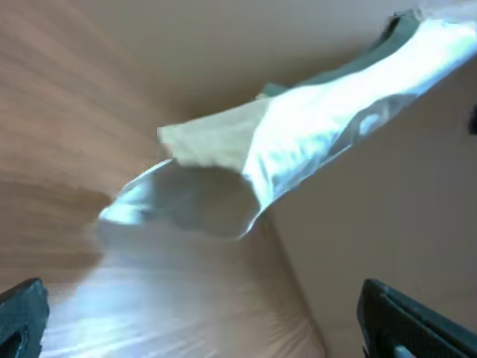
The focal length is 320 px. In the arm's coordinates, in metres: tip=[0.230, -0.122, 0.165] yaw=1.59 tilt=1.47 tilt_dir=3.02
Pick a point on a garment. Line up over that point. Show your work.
Garment: pixel (314, 119)
Where the gripper would land: below the picture
Gap right in the picture: about 0.053 m
Gap up in the picture: about 0.146 m
Picture right, in the arm's axes = (cos(yaw), sin(yaw)) = (cos(1.59), sin(1.59)) = (-0.019, 1.000)
Picture up, in the arm's axes = (-sin(yaw), cos(yaw)) = (-1.000, -0.019)
Move = gap right * picture right + gap up * picture up = 0.053 * (-0.019, 1.000) + 0.146 * (-1.000, -0.019) = (-0.147, 0.050) m
New position = tip + move = (0.230, -0.122) + (-0.147, 0.050) = (0.083, -0.072) m
Distance to move = sqrt((-0.147)^2 + 0.050^2) = 0.155 m
Already lined up (within 0.02 m)? 0.155 >= 0.02, so no
